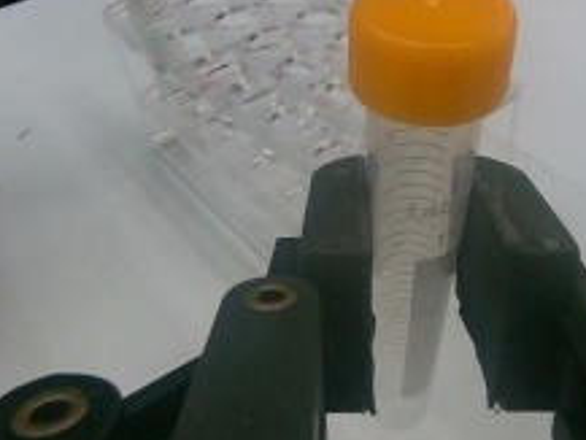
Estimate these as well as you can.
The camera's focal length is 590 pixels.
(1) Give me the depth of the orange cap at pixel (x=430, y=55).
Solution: Approximately 5.8 cm
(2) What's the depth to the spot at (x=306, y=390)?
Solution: Approximately 5.9 cm
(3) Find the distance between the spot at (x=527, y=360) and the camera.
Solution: Approximately 7.8 cm
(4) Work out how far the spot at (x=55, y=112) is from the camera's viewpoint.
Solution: Approximately 33.3 cm
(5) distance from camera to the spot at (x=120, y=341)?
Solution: Approximately 22.6 cm
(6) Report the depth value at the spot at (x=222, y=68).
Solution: Approximately 21.5 cm
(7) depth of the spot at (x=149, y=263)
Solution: Approximately 25.0 cm
